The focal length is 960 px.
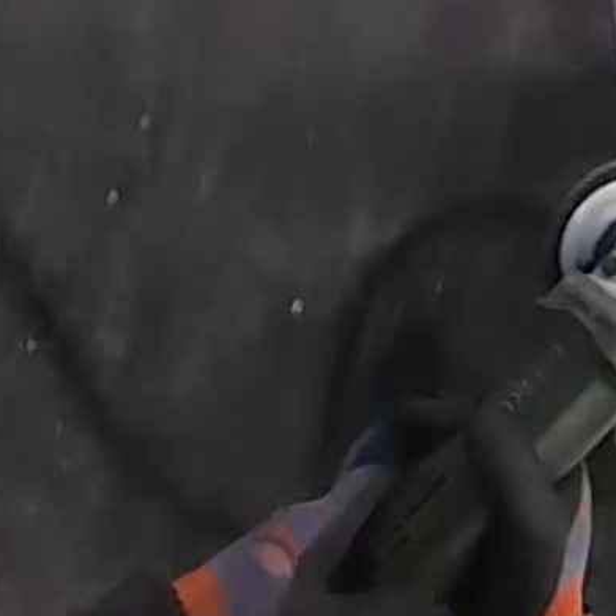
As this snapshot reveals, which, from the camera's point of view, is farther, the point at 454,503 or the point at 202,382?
the point at 202,382

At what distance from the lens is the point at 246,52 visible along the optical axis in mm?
1503

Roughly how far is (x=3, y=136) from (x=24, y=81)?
0.09m

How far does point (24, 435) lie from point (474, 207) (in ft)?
2.50

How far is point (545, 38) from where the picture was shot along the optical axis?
4.736 ft

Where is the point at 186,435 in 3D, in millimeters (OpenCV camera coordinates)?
(-184, 194, 1481)

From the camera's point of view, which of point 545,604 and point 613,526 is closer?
point 545,604

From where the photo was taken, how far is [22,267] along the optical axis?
148.6 cm

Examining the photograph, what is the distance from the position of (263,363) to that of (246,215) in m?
0.23

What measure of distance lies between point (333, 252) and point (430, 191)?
175 millimetres

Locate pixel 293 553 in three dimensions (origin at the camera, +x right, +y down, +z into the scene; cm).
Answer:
(-0.7, 12.3, 48.8)

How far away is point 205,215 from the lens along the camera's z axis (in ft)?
4.92

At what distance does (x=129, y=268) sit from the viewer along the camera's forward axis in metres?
1.50

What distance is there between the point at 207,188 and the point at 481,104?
0.44 meters

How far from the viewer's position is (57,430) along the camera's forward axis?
58.52 inches

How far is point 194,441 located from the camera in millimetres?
1479

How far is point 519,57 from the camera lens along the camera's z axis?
1.44 meters

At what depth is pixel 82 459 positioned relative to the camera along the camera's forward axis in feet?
4.87

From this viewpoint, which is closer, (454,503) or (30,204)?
(454,503)

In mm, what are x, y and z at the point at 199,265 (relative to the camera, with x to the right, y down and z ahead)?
(-168, -66, 1498)

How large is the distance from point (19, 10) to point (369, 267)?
0.68m
